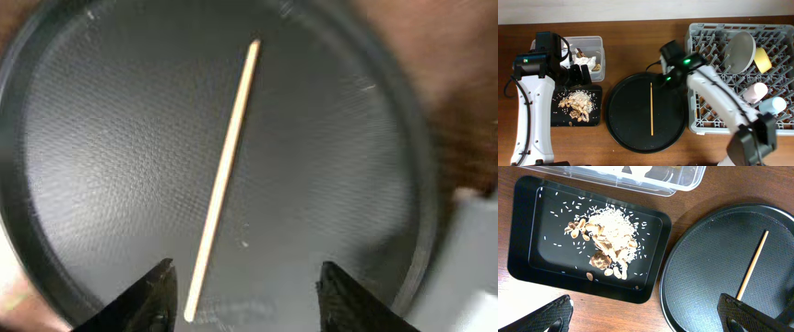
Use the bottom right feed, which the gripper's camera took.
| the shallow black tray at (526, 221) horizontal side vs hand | Left. |
